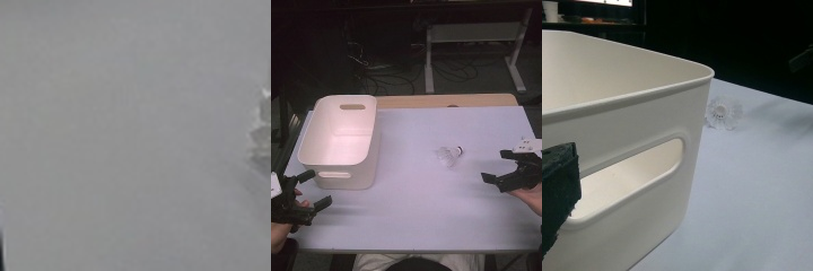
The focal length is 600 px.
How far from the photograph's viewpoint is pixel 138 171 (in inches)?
10.04

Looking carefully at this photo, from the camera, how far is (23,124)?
0.291m

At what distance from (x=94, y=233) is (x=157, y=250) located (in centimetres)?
2.8

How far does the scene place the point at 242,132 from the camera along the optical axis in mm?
257

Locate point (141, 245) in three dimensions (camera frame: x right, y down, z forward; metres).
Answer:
(0.003, 0.042, 0.228)

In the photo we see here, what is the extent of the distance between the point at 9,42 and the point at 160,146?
122 millimetres

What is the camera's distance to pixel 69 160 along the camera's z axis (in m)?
0.268

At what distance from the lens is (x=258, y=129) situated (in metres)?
0.240

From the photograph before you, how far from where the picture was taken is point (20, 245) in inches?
9.51

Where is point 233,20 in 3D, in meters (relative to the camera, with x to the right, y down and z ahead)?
(0.053, -0.061, 0.315)

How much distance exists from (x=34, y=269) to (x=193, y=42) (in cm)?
14.2

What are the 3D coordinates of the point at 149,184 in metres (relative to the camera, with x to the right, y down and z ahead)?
(0.007, 0.021, 0.248)

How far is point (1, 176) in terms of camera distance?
0.270 meters

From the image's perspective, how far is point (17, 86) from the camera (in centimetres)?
31.2

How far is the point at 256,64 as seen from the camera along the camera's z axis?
0.942 feet

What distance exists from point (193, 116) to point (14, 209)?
86 mm
